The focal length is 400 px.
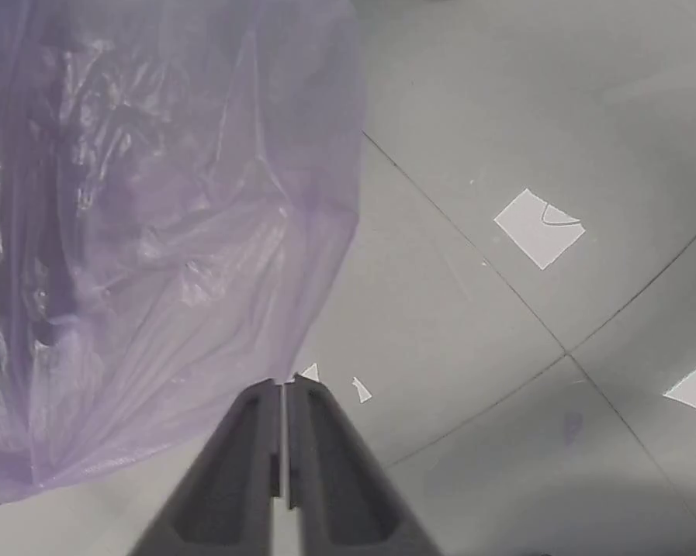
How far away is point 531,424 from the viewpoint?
0.337 metres

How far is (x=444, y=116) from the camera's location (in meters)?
0.277

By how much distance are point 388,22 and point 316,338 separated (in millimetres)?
267

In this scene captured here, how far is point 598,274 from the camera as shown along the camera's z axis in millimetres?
288

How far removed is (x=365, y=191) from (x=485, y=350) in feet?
0.528

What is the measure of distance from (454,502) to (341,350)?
195 millimetres

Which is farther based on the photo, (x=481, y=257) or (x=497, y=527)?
(x=497, y=527)

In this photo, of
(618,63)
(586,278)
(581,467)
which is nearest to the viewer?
(618,63)

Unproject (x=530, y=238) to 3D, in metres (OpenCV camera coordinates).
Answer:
(0.137, -0.026, 0.292)

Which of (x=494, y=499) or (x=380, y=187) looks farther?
(x=494, y=499)

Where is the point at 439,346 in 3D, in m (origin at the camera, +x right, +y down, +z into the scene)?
(0.075, 0.057, 0.333)

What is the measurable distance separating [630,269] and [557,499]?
9.00 inches

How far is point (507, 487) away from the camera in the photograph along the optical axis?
362 mm

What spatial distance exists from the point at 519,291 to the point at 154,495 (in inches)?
19.99

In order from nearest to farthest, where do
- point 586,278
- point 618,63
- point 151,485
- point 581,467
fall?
point 618,63, point 586,278, point 581,467, point 151,485

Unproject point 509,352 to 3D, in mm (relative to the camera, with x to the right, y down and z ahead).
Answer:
(130, 62, 322)

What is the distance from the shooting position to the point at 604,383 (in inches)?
12.34

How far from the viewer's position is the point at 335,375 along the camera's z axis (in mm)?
362

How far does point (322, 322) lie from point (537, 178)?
8.10 inches

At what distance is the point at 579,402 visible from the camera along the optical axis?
32.3 cm

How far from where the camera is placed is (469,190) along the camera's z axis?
0.953 feet

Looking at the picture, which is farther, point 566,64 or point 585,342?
point 585,342

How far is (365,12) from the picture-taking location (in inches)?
10.29
